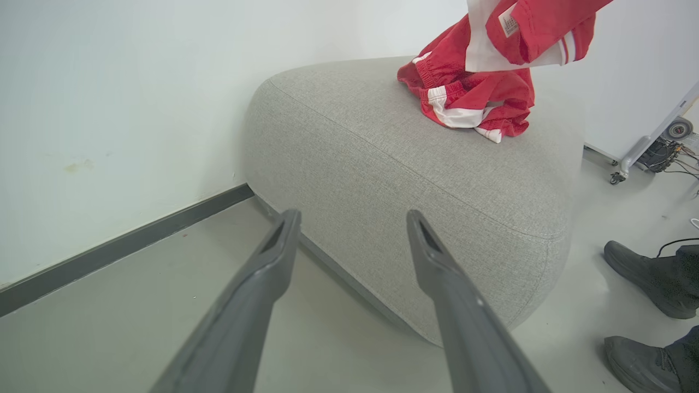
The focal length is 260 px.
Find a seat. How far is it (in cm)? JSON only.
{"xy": [382, 159], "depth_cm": 36.1}
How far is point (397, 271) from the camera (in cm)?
39.0
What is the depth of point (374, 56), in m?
0.756
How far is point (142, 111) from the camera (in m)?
0.396
